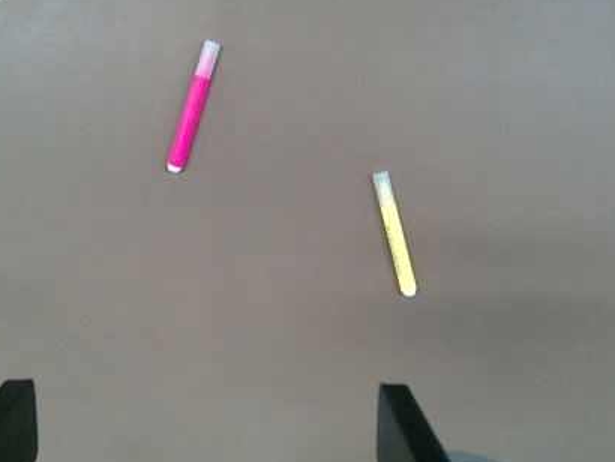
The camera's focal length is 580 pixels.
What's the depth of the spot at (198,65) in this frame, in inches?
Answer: The spot at (198,65) sits about 21.9 in away.
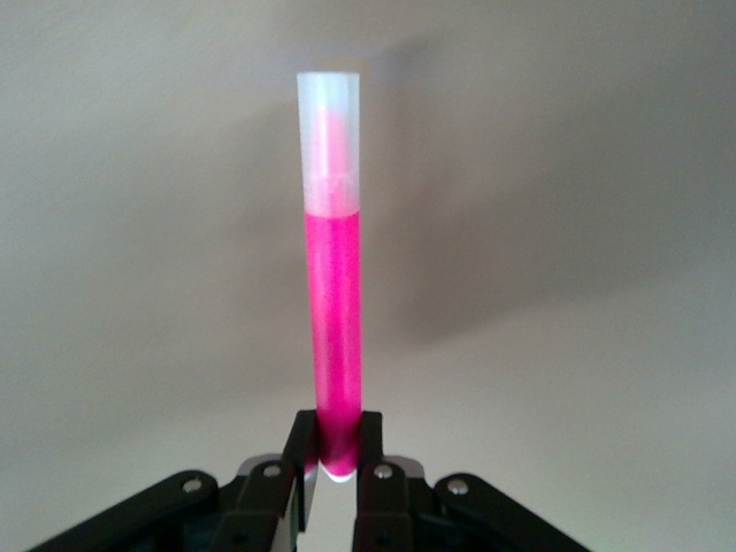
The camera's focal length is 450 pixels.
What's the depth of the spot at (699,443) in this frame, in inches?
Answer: The spot at (699,443) sits about 10.2 in away.
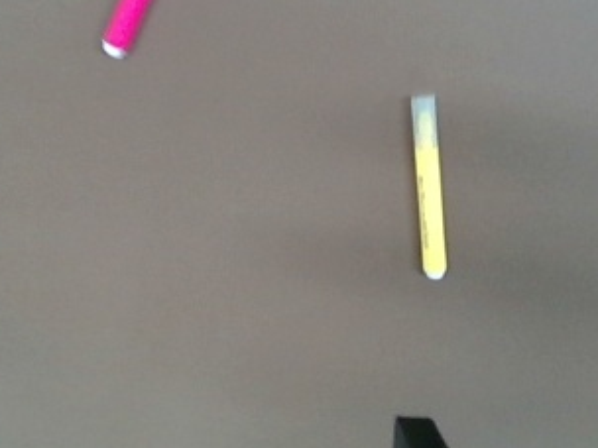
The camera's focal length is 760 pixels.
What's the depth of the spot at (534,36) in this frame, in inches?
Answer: The spot at (534,36) sits about 20.0 in away.
